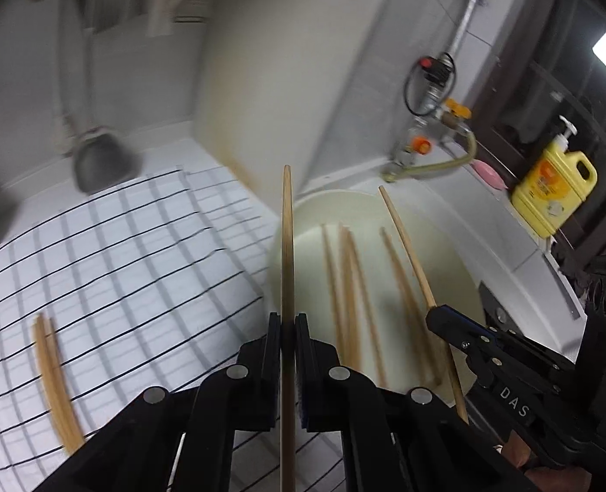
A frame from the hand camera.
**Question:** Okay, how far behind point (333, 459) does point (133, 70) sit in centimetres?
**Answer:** The extra depth of point (133, 70) over point (333, 459) is 8.4 cm.

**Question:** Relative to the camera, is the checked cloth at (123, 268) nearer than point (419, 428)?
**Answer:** no

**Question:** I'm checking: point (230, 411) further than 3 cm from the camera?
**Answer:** yes

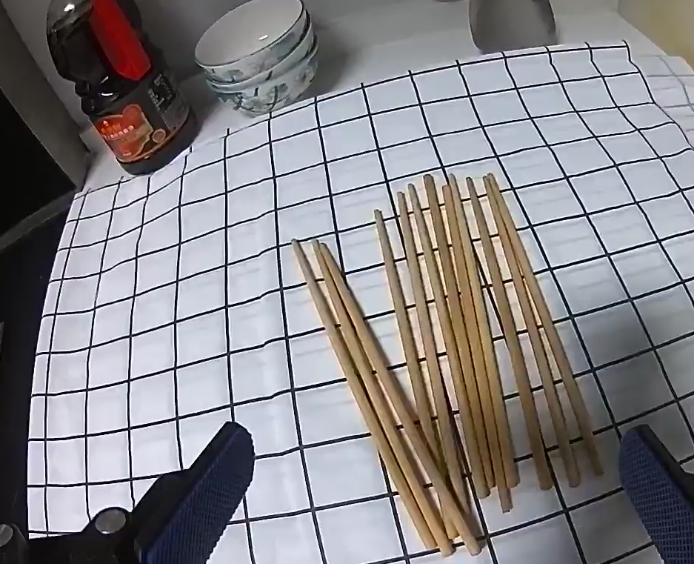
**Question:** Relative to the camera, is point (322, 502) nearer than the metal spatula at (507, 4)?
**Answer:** yes

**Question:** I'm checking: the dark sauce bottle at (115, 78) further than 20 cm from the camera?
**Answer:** yes

